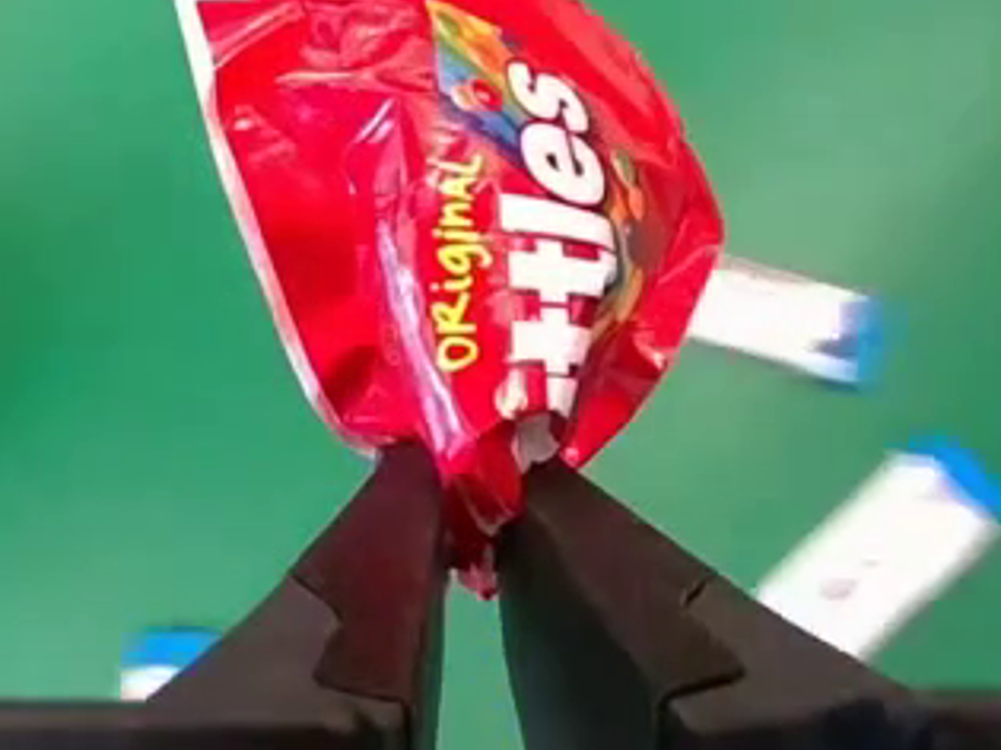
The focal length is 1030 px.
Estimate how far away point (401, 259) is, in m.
0.108
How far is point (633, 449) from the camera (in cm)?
34.1
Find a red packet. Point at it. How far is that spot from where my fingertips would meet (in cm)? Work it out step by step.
Where the fingertips would meet: at (477, 497), depth ≈ 11.0 cm
Red packet: at (471, 195), depth ≈ 11.0 cm
Ahead = object depth − fingertip depth = 11.0 − 11.0 = 0.0 cm
Right of the fingertips ≈ -0.1 cm
Down from the fingertips ≈ -3.2 cm
Distance = √(ahead² + right² + down²) = √(0.0² + (-0.1)² + (-3.2)²) = 3.2 cm
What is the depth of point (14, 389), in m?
0.349
